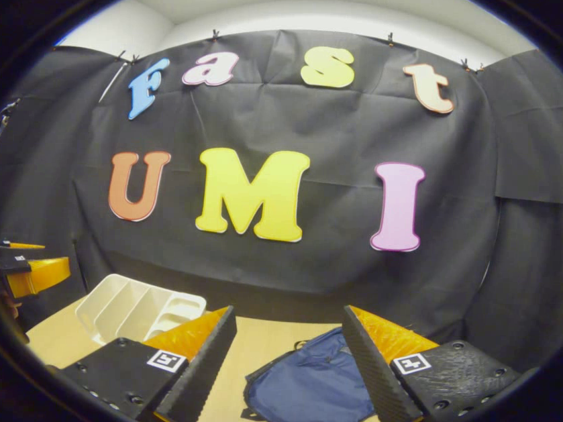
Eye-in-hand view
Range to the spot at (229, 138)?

61.0cm.

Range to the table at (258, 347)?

51.1cm.

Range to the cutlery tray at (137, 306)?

40.6cm.

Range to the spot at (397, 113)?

51.7cm.

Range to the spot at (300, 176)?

59.6cm.

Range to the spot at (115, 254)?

55.5cm.

